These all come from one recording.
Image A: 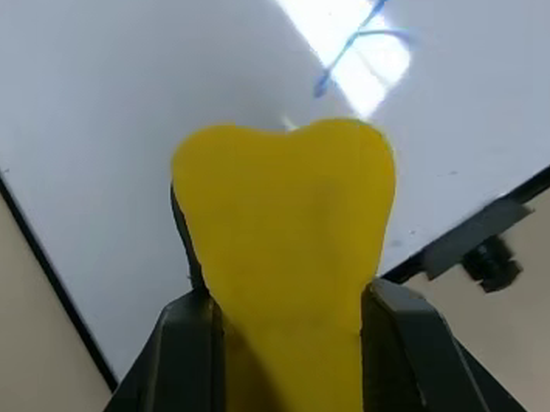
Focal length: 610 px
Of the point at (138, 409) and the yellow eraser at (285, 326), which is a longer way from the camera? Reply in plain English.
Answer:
Of the point at (138, 409) and the yellow eraser at (285, 326), the one farther from the camera is the yellow eraser at (285, 326).
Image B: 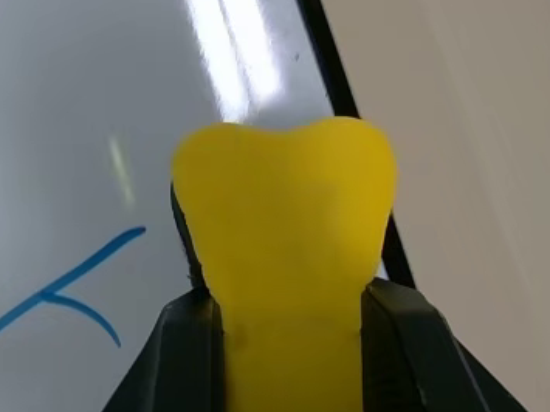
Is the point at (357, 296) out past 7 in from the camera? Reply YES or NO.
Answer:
NO
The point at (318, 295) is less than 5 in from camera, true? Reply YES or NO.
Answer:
YES
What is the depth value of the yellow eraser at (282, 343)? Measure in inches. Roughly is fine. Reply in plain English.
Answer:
Along the camera's viewing axis, the yellow eraser at (282, 343) is 3 in out.
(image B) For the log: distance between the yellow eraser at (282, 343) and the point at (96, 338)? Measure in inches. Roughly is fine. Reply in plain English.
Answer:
Measured point to point, the yellow eraser at (282, 343) and the point at (96, 338) are 2 in apart.
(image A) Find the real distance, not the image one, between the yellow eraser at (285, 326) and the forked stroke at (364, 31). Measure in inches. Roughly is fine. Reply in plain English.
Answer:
The distance from the yellow eraser at (285, 326) to the forked stroke at (364, 31) is 5 in.
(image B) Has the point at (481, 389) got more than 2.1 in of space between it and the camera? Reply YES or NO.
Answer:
YES
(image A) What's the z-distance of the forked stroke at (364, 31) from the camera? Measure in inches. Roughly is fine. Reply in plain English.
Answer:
The distance between the camera and the forked stroke at (364, 31) comes out to 8 in.
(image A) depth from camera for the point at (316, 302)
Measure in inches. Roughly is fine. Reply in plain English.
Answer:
Measured from the camera, the point at (316, 302) is 4 in away.
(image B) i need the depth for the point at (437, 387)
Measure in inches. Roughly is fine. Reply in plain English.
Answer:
The point at (437, 387) is at a depth of 3 in.
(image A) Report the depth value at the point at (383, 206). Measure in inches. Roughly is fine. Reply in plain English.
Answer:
The z-distance from the camera to the point at (383, 206) is 4 in.
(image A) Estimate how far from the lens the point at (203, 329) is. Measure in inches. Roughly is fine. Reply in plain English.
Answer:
From the lens, the point at (203, 329) is about 3 in away.
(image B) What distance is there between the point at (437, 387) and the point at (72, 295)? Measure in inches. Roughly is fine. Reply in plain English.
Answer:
Measured point to point, the point at (437, 387) and the point at (72, 295) are 3 in apart.
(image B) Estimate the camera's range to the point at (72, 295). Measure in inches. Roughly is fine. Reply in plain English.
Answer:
The camera is separated from the point at (72, 295) by 5 in.
